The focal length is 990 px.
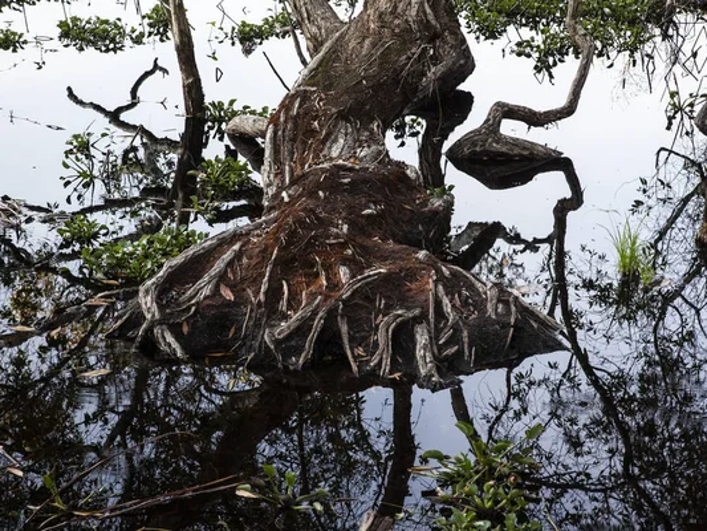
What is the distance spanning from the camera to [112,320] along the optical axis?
6068mm

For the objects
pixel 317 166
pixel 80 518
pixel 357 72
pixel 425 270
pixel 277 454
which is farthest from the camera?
pixel 357 72

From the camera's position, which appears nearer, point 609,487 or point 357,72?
point 609,487

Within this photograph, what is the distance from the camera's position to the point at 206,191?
837 centimetres

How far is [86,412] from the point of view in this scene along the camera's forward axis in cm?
496

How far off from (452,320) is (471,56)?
5.02 meters

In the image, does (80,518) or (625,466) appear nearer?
(80,518)

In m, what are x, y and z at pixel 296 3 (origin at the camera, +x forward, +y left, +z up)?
(9.35, 0.54, 2.46)

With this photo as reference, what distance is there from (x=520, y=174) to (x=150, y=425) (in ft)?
19.2

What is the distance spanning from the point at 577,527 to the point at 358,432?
1160mm

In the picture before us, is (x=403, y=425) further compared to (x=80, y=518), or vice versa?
(x=403, y=425)

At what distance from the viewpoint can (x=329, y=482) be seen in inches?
168

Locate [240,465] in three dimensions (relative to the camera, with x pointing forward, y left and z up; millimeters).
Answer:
(4342, 492, -871)

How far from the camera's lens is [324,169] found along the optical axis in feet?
21.5

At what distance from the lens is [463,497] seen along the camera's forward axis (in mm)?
3892

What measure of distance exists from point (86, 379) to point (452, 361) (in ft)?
6.47

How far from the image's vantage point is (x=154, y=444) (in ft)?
15.0

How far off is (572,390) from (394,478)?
1.50 metres

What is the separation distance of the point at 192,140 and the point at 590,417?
6.06 meters

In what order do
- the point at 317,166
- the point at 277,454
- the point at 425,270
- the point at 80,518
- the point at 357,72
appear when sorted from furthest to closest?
the point at 357,72 > the point at 317,166 > the point at 425,270 > the point at 277,454 > the point at 80,518

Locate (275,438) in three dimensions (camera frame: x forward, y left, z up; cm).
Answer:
(466, 37, -81)

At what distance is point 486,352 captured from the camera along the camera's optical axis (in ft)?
17.4

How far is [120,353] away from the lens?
5601 millimetres
